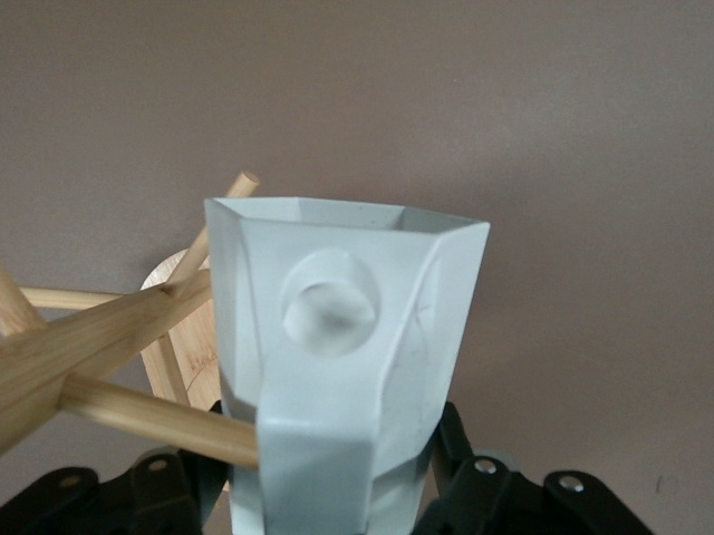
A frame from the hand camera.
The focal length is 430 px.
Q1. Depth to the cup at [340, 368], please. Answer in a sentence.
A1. The cup at [340, 368] has a depth from the camera of 119 mm.

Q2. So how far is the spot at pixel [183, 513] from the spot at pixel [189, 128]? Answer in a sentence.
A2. Between the spot at pixel [183, 513] and the spot at pixel [189, 128], the distance is 328 mm.

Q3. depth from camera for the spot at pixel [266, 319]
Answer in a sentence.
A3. The depth of the spot at pixel [266, 319] is 117 mm.

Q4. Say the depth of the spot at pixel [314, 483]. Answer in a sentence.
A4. The spot at pixel [314, 483] is at a depth of 125 mm.

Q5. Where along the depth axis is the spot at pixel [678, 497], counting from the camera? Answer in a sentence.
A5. The camera depth at the spot at pixel [678, 497] is 456 mm.

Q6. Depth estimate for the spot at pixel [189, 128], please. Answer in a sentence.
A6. The spot at pixel [189, 128] sits 350 mm from the camera.

